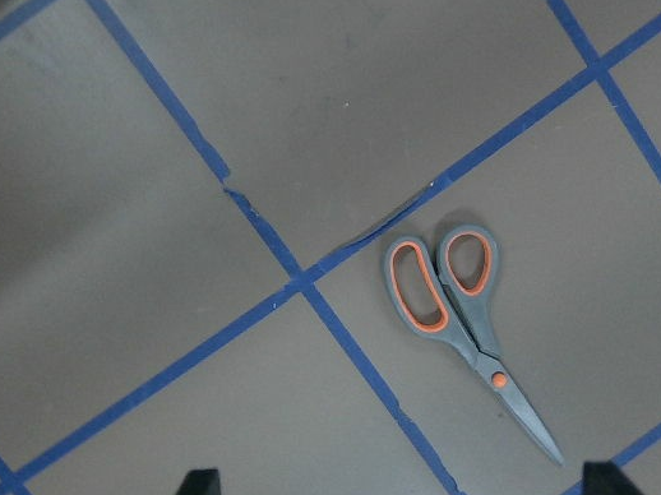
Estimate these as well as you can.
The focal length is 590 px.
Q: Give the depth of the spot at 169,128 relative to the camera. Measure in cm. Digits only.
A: 38.5
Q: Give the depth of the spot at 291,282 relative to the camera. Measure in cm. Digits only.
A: 39.5
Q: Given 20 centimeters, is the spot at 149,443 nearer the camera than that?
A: Nope.
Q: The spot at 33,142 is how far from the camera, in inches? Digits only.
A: 15.1
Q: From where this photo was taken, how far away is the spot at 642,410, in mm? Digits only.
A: 405
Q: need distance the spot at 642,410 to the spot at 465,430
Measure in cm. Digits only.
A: 12.7
